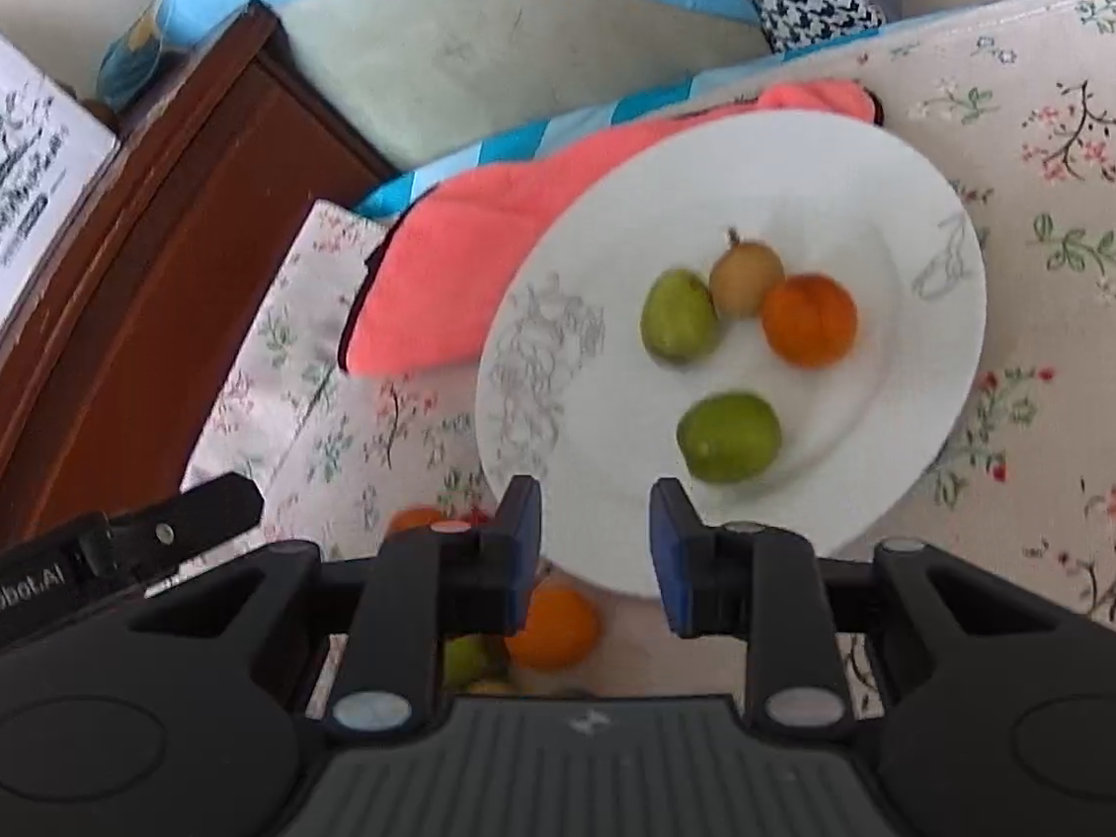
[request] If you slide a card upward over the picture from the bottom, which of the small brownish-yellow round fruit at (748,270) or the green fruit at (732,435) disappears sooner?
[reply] The green fruit.
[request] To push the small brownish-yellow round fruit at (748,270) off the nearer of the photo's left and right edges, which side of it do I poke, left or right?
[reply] Left.
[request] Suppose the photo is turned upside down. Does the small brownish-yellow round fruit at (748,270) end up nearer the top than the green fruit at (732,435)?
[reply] No.
